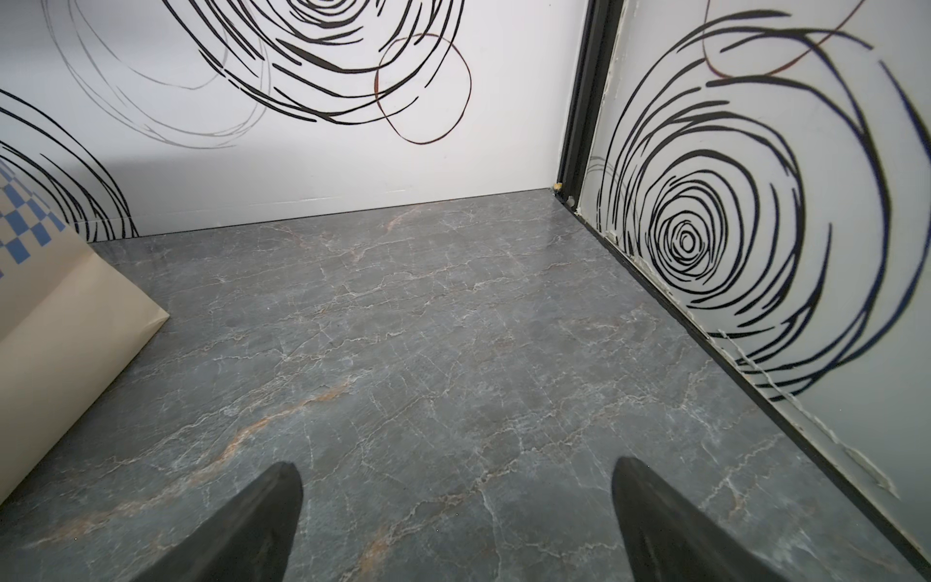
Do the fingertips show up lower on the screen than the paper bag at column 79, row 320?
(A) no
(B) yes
(B) yes
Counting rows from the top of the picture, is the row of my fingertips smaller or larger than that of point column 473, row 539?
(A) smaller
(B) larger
(A) smaller
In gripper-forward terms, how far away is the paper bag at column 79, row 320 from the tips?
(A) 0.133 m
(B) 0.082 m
(A) 0.133 m
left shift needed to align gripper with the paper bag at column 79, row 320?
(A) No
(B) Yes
(B) Yes
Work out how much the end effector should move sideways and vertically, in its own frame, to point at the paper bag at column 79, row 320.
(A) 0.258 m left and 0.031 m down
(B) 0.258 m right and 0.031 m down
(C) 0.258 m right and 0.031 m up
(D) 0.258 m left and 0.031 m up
(A) 0.258 m left and 0.031 m down
